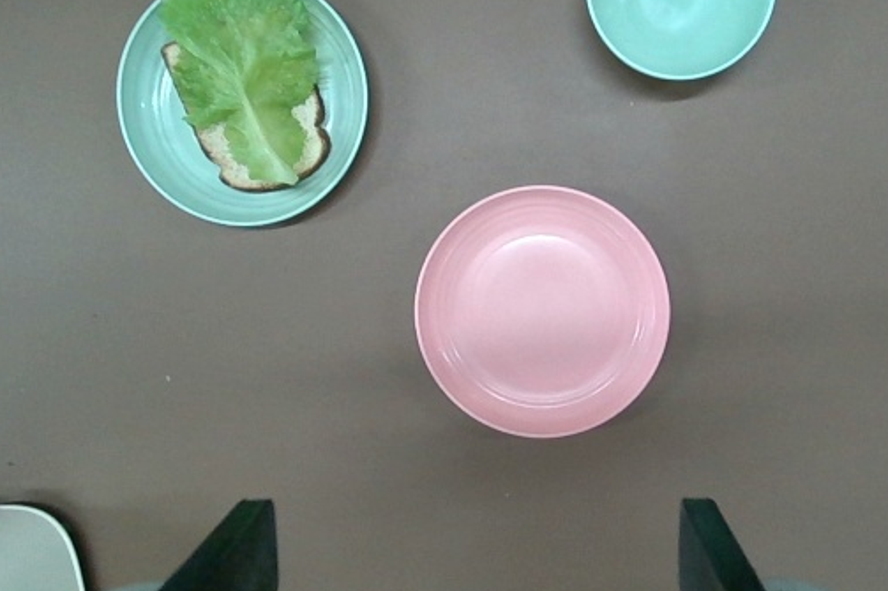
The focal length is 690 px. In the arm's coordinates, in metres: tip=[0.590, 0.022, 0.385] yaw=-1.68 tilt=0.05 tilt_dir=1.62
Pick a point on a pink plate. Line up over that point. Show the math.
Pink plate: pixel (542, 311)
Going straight down, the gripper lands at: (534, 287)
Error right in the picture: about 0.006 m
Error up in the picture: about -0.020 m
Picture right, in the arm's axes = (cos(yaw), sin(yaw)) = (cos(-1.68), sin(-1.68)) = (-0.109, -0.994)
Picture up, in the arm's axes = (-sin(yaw), cos(yaw)) = (0.994, -0.109)
Move = error right * picture right + error up * picture up = 0.006 * (-0.109, -0.994) + (-0.020) * (0.994, -0.109) = (-0.021, -0.004) m
Goal = tip + move = (0.590, 0.022) + (-0.021, -0.004) = (0.569, 0.018) m
Length of the move = sqrt((-0.021)^2 + (-0.004)^2) = 0.021 m
Lined up to begin with (within 0.02 m)? 0.021 >= 0.02, so no
